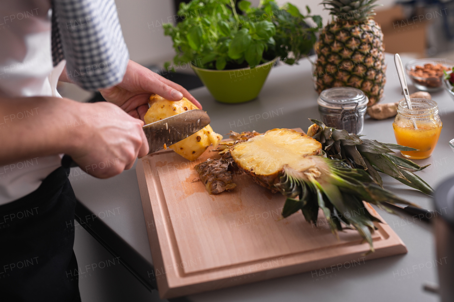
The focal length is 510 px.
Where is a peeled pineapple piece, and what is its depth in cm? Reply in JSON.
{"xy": [190, 142], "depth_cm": 82.1}
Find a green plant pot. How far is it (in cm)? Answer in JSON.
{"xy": [234, 82], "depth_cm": 103.7}
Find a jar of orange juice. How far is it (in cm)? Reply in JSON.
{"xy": [423, 127], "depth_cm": 79.9}
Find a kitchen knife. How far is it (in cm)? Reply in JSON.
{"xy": [166, 131], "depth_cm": 78.1}
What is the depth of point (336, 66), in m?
0.96
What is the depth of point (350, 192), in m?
0.65
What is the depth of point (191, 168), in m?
0.82
